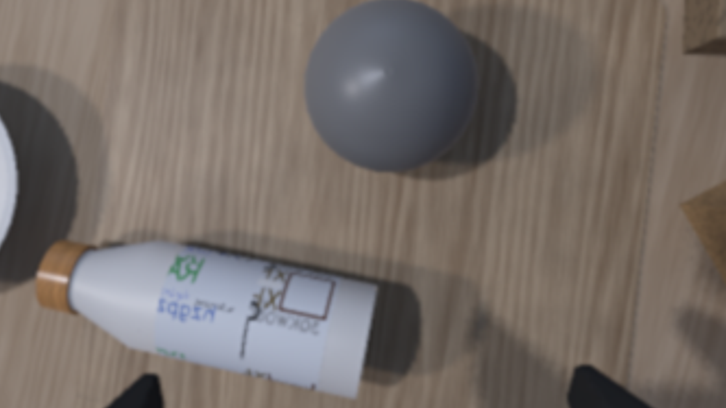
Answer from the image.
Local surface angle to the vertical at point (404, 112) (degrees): 64
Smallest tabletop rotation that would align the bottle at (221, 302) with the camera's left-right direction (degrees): 11
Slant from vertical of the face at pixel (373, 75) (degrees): 81
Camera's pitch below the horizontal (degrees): 86
